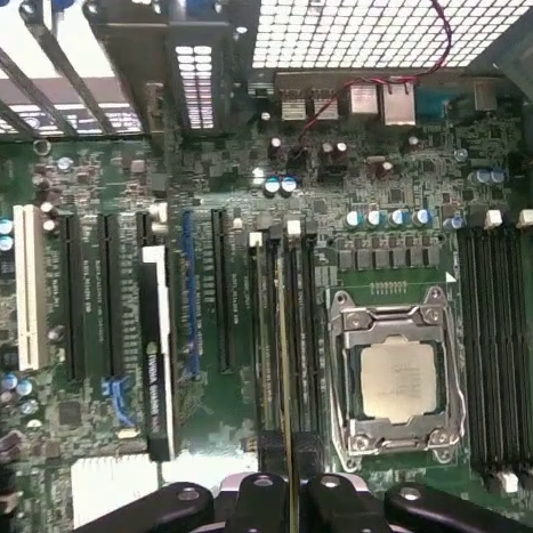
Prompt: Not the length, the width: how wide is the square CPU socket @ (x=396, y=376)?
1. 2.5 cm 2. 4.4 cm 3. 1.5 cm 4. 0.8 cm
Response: 2

